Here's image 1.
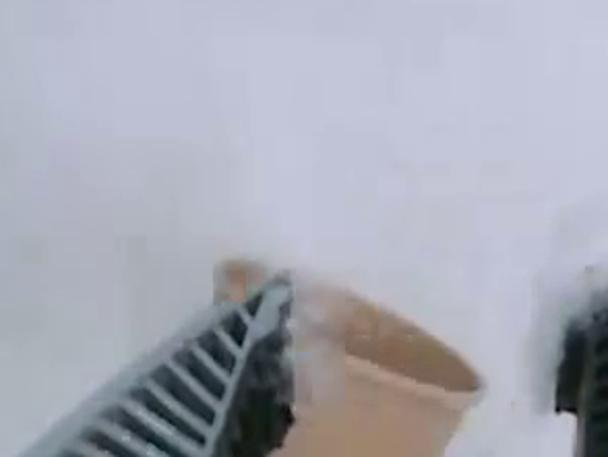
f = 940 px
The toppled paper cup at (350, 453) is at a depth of 0.267 m.
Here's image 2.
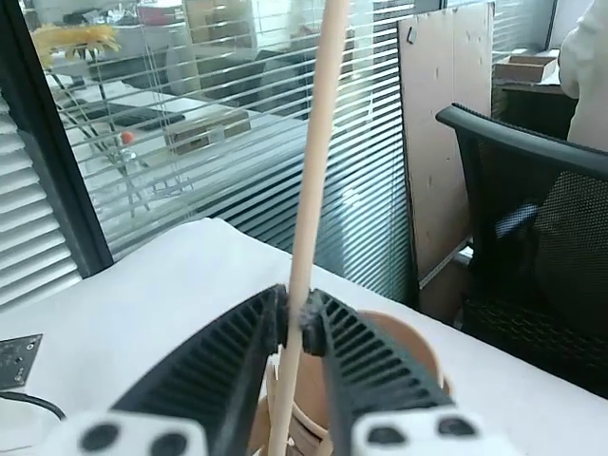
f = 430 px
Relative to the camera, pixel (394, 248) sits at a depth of 1.283 m.
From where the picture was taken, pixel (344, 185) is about 1.044 m away.
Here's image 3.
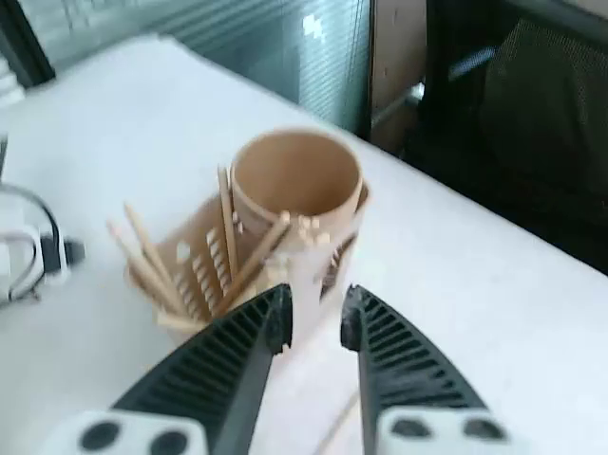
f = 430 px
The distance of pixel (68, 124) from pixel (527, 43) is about 0.632 m.
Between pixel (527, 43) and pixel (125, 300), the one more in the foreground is pixel (125, 300).
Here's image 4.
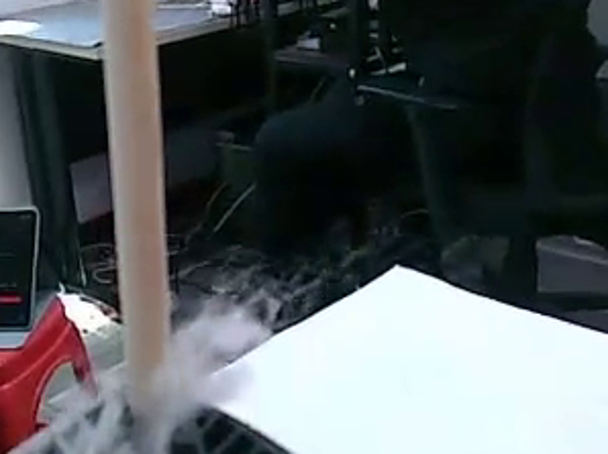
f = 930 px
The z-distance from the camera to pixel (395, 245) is 2.015 m.
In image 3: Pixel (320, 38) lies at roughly 1.042 m from the camera.
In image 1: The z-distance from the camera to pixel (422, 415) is 0.263 m.
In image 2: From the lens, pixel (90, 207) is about 0.605 m away.
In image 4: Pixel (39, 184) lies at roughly 2.178 m from the camera.
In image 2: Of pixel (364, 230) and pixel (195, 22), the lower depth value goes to pixel (195, 22).
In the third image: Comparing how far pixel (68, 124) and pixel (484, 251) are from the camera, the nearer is pixel (484, 251).
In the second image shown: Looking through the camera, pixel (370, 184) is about 1.117 m away.
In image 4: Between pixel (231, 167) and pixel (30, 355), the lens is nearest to pixel (30, 355).
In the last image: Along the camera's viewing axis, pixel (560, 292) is 1.938 m out.
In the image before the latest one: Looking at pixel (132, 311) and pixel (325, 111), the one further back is pixel (325, 111).
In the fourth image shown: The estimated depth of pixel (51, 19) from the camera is 1.987 m.
